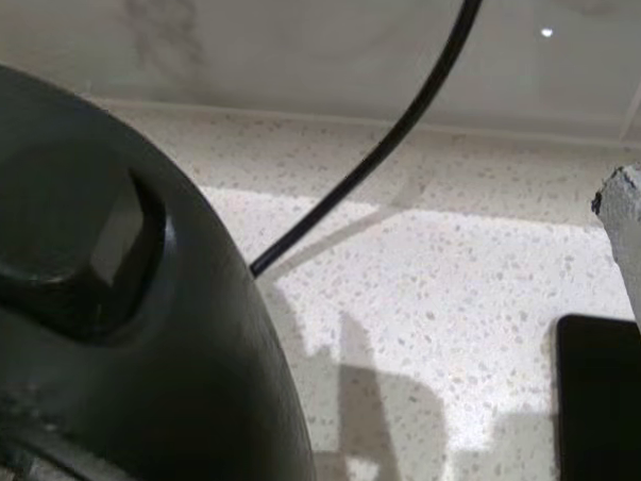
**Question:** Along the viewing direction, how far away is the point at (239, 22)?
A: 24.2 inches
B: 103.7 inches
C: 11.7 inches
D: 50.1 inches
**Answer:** C: 11.7 inches

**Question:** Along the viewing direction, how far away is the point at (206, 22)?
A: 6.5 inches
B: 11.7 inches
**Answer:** B: 11.7 inches

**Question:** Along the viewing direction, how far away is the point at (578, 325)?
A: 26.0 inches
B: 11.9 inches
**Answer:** B: 11.9 inches

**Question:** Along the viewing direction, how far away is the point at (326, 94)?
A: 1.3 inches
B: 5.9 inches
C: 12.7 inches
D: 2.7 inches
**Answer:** C: 12.7 inches

